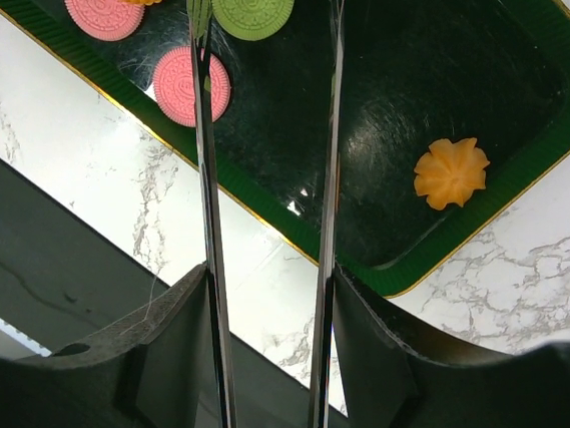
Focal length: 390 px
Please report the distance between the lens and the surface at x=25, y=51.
23.2 centimeters
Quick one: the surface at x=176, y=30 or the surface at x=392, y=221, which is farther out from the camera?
The surface at x=392, y=221
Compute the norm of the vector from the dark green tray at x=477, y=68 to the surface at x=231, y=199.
16.3 centimeters
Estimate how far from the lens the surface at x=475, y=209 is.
23.6 centimeters
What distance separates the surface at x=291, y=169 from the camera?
24.4 centimeters
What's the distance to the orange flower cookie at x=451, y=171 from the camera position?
22.9 centimeters
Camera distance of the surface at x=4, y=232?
27.3 centimeters
